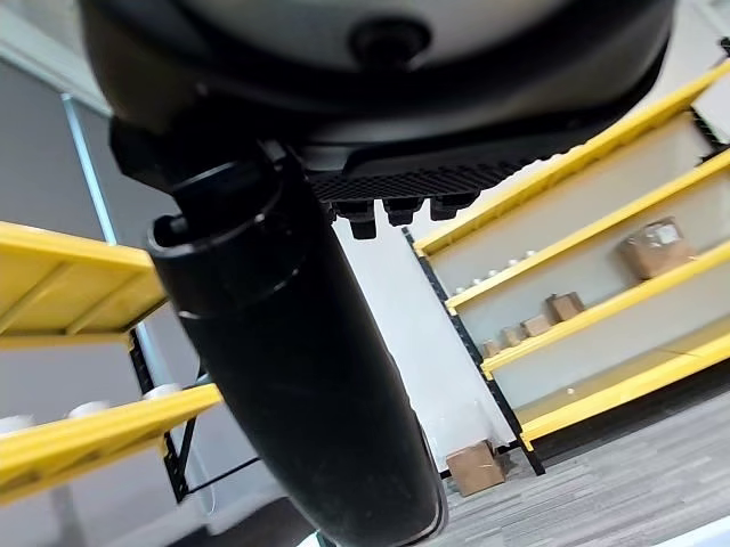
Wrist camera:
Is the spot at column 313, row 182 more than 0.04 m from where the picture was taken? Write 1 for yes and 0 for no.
1

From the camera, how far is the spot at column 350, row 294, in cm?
That's 6.8 cm.

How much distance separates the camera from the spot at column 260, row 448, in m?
It's roughly 0.072 m from the lens.

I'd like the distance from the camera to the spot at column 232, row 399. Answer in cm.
Roughly 6.8 cm.

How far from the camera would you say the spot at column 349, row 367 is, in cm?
Estimated at 6.8 cm.

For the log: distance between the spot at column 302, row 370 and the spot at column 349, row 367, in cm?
Straight line: 0.9 cm.

